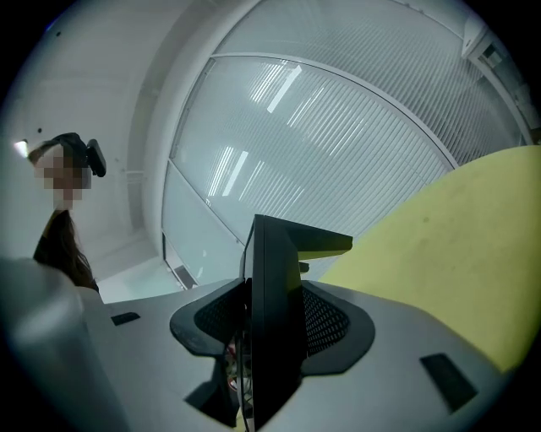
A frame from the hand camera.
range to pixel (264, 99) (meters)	0.53
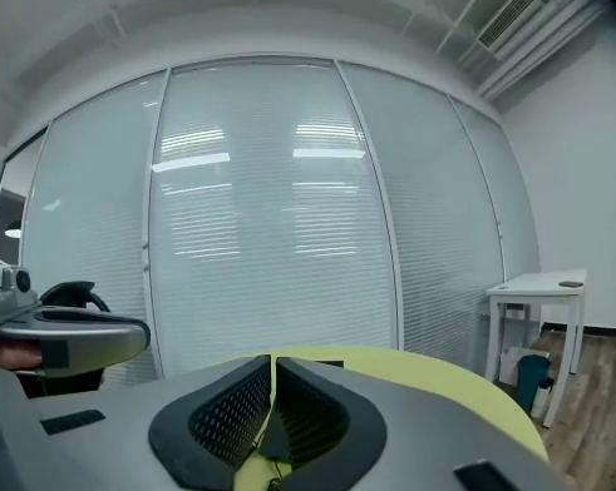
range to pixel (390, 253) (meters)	0.85
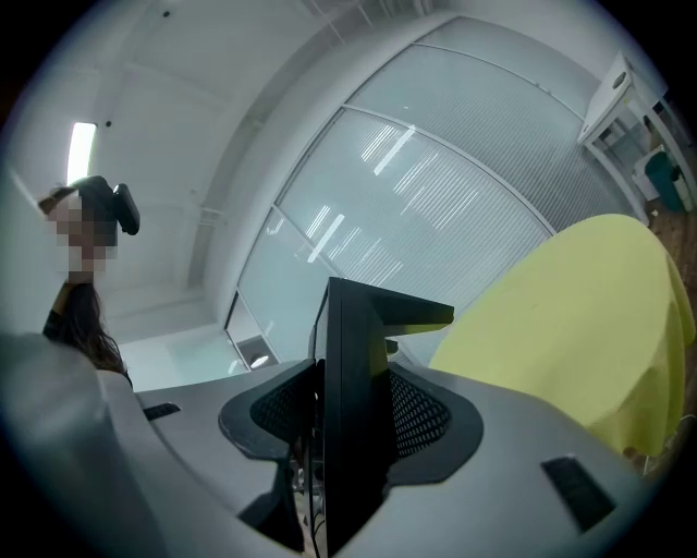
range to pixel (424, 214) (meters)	0.83
